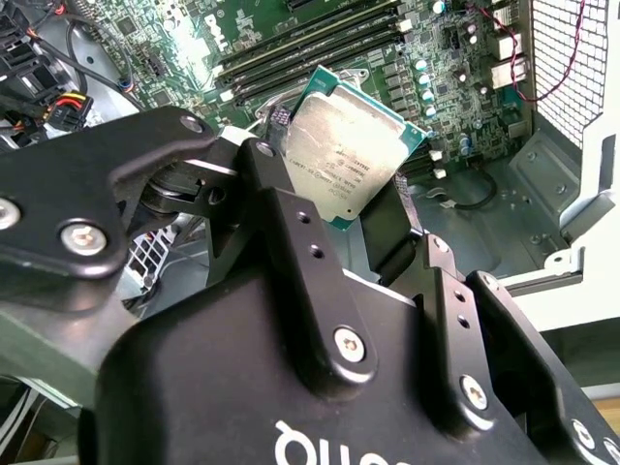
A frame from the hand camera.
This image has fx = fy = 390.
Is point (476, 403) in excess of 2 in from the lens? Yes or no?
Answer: Yes.
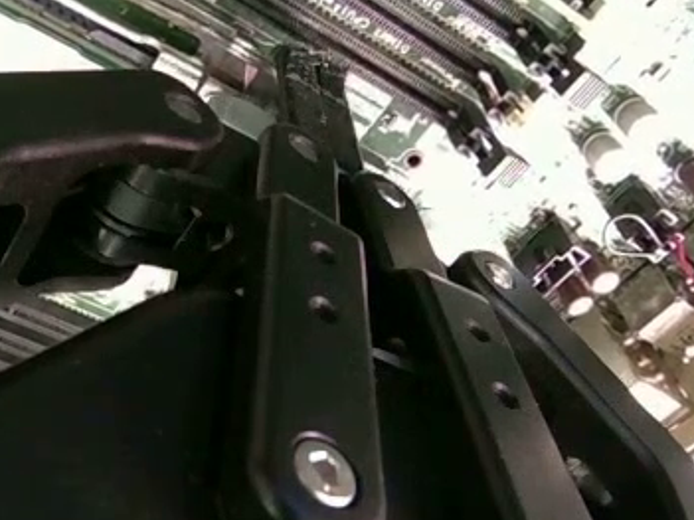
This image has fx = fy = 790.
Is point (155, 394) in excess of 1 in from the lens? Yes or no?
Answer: Yes.
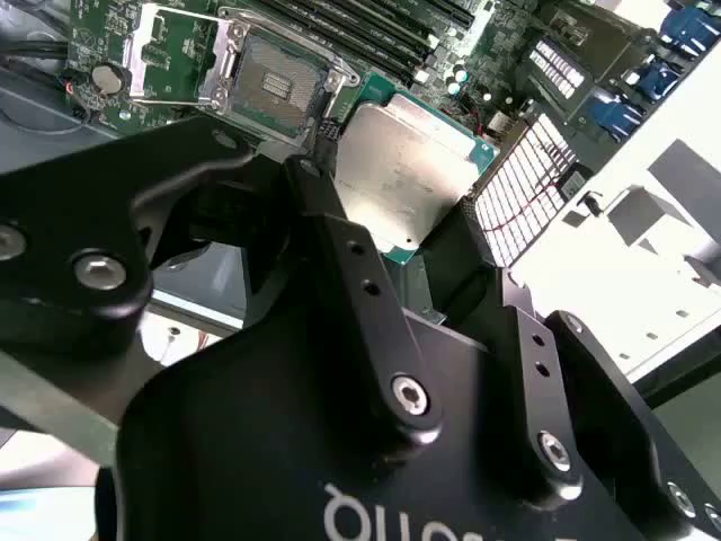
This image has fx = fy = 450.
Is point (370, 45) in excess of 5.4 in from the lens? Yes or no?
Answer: Yes.
